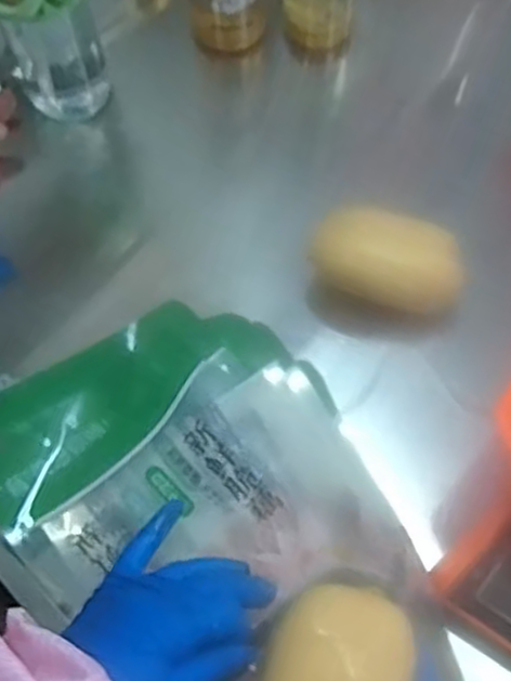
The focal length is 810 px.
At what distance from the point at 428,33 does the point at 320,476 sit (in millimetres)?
564

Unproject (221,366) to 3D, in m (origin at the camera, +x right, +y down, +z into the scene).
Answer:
(-0.026, 0.023, 0.634)

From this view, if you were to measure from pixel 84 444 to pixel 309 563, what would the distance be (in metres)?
0.203

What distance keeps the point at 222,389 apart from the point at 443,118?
1.822 feet

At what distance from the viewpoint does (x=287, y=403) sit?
62.6 centimetres

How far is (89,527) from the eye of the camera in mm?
574

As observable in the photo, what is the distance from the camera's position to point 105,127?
804mm

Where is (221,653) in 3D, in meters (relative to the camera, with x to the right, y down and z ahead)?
(-0.019, 0.176, 0.432)

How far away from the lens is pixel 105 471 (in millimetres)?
597

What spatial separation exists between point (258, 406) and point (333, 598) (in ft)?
0.736

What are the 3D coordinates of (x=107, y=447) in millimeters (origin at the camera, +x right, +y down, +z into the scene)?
(-112, 83, 611)

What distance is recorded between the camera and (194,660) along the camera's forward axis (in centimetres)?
42.3

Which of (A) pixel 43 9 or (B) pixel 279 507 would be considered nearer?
(B) pixel 279 507

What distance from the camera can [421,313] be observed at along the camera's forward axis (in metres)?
0.657

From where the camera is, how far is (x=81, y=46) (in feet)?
2.464

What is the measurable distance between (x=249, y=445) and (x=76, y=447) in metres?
0.130

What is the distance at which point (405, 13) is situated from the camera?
36.53 inches

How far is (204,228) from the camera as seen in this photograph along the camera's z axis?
1.282m

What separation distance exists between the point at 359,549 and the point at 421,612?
7.3cm
